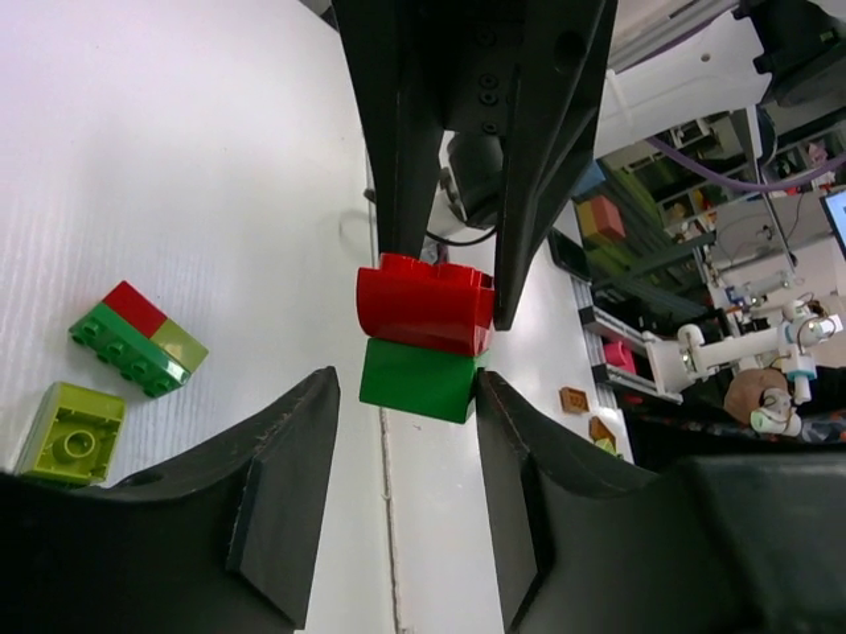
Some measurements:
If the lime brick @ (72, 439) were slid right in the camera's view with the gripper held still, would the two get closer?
yes

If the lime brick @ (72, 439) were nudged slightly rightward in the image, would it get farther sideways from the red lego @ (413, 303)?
no

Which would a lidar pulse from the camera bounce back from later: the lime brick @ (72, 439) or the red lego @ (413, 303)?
the lime brick

